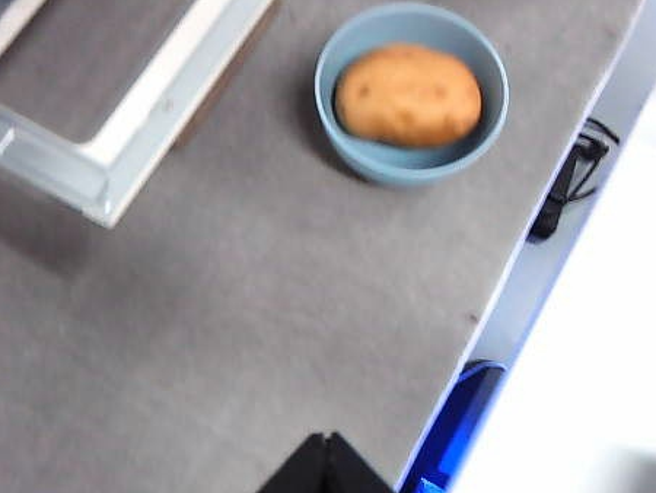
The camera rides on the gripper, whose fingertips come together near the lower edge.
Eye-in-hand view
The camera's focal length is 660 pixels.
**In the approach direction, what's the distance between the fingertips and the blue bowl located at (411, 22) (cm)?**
approx. 36.8 cm

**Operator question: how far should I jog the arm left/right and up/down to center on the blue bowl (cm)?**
right 5.6 cm, then up 10.2 cm

